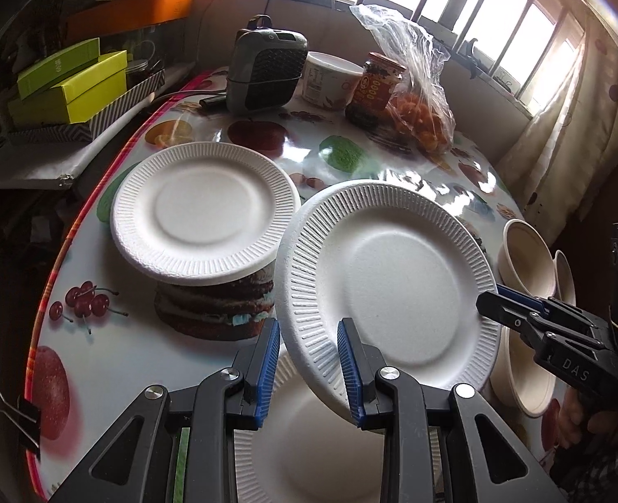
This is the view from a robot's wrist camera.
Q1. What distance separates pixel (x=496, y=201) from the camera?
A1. roughly 408 mm

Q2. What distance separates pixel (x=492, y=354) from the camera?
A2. roughly 134 mm

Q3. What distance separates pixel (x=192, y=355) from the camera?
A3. roughly 150 mm

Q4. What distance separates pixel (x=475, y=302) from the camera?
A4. roughly 160 mm

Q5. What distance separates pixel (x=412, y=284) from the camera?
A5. roughly 161 mm

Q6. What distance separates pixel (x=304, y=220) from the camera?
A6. roughly 147 mm

